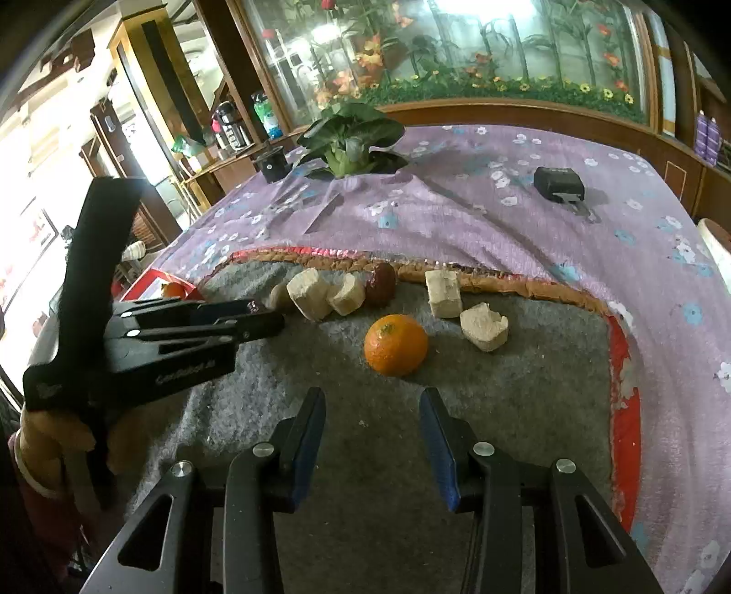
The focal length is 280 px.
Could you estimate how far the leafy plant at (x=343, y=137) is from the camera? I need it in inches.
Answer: 12.3 inches
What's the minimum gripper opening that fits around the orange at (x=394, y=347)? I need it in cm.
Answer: 3.2 centimeters
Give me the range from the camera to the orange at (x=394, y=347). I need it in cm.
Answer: 13.6 centimeters
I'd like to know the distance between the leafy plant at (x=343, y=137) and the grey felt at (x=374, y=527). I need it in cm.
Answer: 40.0 centimeters
